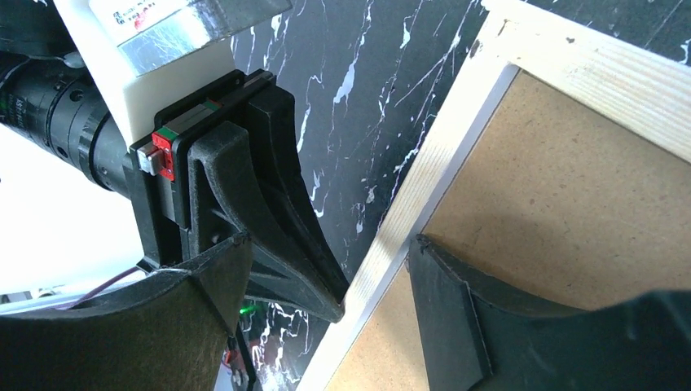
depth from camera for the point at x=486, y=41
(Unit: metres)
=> 0.110
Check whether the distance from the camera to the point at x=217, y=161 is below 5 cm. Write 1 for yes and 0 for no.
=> 0
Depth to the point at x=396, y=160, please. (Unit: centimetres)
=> 17.8
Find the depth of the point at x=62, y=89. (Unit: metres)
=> 0.155
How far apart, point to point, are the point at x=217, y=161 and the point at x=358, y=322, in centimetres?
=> 11.4
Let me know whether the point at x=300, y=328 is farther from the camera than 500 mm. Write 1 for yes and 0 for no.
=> 0
